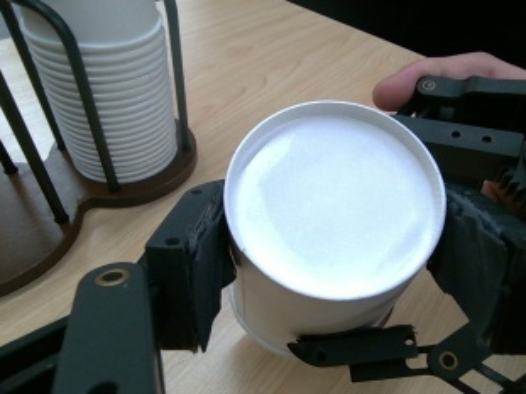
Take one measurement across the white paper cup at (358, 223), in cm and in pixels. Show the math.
True span ~ 5.0 cm
Edges: (232, 233), (443, 217)
Span in the image = sqrt((443 - 232)**2 + (233 - 217)**2) = 212 px
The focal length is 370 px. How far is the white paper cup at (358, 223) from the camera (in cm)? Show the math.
Distance = focal length * true span / span in the image = 370 * 5.0 / 212 = 8.7 cm
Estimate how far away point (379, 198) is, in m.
0.090
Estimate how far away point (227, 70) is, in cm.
41.1
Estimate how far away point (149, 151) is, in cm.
25.3
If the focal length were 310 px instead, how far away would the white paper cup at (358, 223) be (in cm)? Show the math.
Distance = focal length * true span / span in the image = 310 * 5.0 / 212 = 7.3 cm
